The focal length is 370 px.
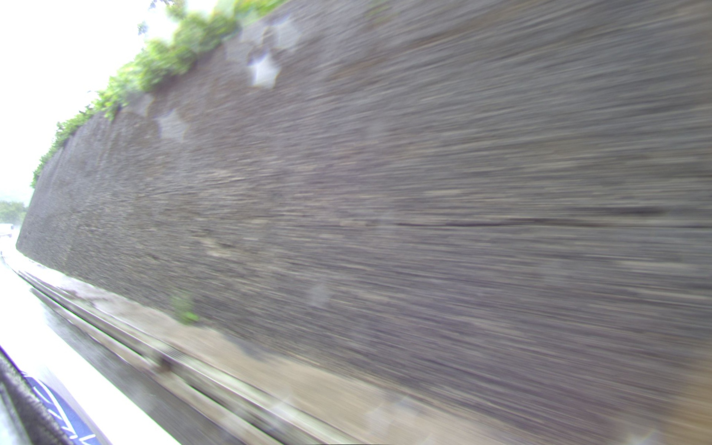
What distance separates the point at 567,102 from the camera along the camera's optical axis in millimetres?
2535

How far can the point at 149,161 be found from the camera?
26.9 ft

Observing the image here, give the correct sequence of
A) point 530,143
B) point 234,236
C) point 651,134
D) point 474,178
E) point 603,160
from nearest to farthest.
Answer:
point 651,134 → point 603,160 → point 530,143 → point 474,178 → point 234,236

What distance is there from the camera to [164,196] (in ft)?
23.2

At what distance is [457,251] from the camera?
2.82m

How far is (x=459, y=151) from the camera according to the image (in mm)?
3029

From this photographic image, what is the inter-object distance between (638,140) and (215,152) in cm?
550

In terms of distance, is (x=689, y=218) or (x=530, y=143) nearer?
(x=689, y=218)

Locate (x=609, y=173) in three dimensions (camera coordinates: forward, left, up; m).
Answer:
(2.30, -1.61, 0.29)

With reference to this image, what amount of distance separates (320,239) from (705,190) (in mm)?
2921

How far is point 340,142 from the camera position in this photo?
13.1 ft

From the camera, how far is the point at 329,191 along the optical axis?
12.8 feet

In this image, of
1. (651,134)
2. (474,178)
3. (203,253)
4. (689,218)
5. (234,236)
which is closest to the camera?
(689,218)

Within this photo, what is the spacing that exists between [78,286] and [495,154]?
387 inches

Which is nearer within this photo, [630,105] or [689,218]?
[689,218]

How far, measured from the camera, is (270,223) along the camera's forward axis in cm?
446

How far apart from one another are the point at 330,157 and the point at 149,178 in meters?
5.67

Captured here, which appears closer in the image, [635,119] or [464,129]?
[635,119]

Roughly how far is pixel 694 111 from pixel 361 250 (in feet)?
7.95

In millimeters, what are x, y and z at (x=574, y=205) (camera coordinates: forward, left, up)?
(2365, -1435, 98)

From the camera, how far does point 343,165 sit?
3.93 meters

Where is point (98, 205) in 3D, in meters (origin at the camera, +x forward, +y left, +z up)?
(10.25, 6.98, 0.42)

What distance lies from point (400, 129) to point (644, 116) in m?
1.81
